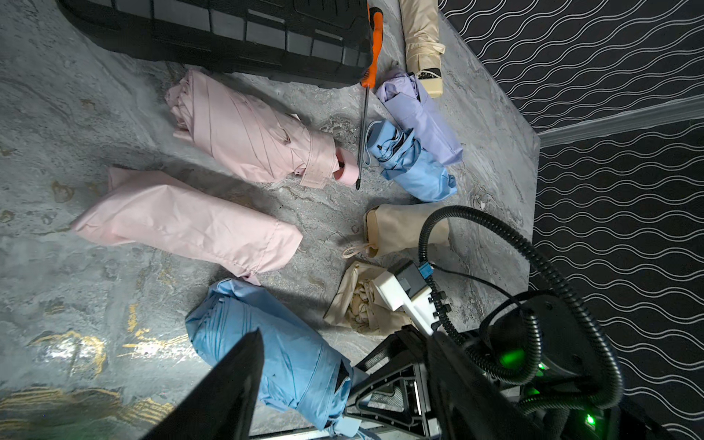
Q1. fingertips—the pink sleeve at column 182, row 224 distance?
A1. around 18.5 cm

